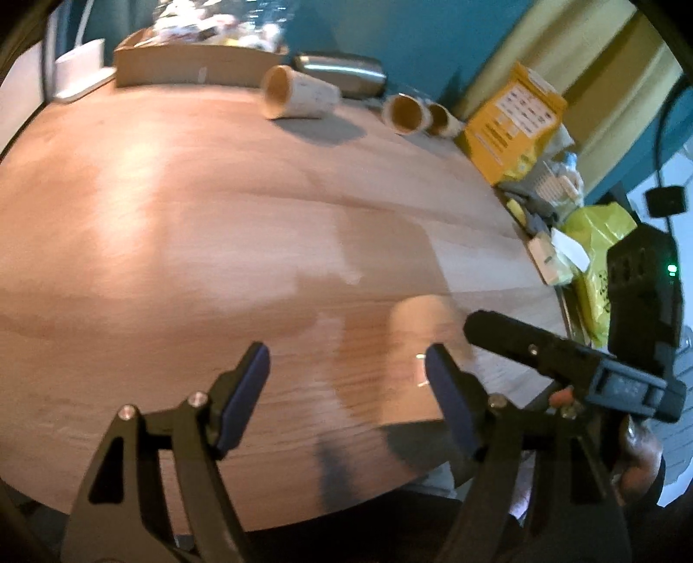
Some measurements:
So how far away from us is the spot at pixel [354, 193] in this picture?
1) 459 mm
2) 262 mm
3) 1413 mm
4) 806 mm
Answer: 2) 262 mm
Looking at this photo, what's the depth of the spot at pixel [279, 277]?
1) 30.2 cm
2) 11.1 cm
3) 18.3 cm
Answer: 3) 18.3 cm
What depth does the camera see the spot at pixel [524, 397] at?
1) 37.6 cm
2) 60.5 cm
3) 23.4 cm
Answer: 3) 23.4 cm
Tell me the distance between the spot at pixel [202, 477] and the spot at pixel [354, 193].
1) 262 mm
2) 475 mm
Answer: 1) 262 mm
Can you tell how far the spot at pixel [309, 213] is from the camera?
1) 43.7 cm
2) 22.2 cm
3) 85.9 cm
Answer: 2) 22.2 cm
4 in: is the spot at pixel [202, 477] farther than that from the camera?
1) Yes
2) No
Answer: 2) No
